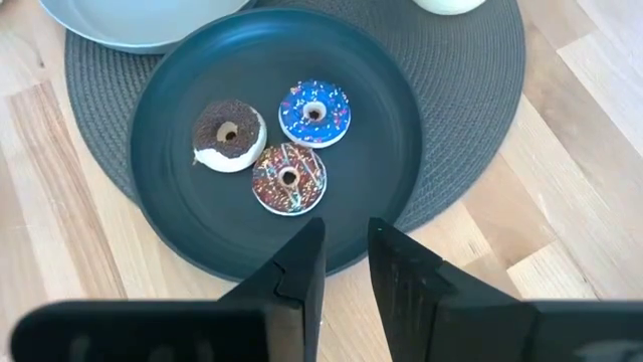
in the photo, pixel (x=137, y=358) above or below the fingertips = below
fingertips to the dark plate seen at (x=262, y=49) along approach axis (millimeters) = 169
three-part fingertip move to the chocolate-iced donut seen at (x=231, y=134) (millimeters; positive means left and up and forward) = (+72, +8, +122)
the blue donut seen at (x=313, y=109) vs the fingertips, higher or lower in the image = higher
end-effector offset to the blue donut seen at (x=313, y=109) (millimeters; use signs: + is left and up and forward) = (+16, +23, +136)
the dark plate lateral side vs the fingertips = left
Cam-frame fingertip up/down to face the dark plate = up
